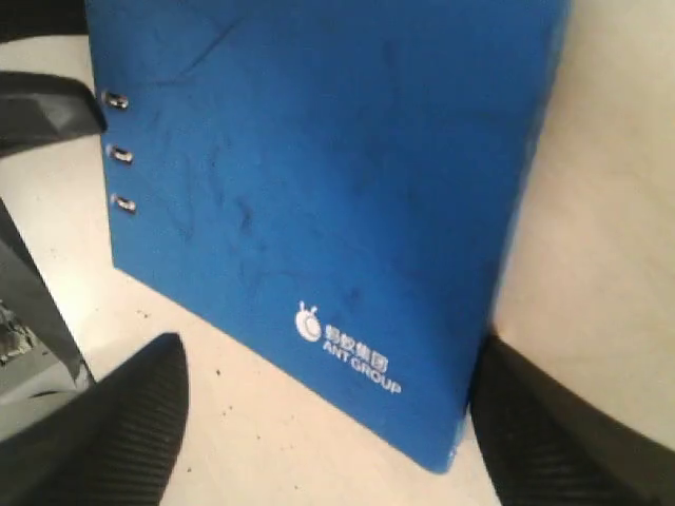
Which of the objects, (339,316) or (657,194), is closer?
(657,194)

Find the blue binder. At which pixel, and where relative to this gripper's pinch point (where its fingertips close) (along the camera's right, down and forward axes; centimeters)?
[316, 159], offset (-0.4, -4.9, 0.0)

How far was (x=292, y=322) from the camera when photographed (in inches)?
5.66

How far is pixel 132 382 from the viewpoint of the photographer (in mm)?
93

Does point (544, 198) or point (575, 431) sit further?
point (544, 198)

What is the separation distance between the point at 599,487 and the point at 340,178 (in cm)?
7.5

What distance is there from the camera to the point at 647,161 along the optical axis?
9.3 centimetres

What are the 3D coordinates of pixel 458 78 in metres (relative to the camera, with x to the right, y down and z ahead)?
(0.023, -0.028, 0.096)

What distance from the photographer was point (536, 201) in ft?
0.353

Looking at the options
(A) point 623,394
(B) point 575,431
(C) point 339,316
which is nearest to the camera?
(B) point 575,431

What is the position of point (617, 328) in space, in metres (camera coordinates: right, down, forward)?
(0.056, 0.019, 0.104)

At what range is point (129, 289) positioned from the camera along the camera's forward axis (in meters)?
0.262

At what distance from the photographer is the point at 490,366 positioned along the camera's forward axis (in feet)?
0.357

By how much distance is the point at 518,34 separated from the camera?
8.9 centimetres

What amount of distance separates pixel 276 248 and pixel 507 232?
0.061 metres

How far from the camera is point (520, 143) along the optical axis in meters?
0.094

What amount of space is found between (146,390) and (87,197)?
20.1 centimetres

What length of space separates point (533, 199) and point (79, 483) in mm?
94
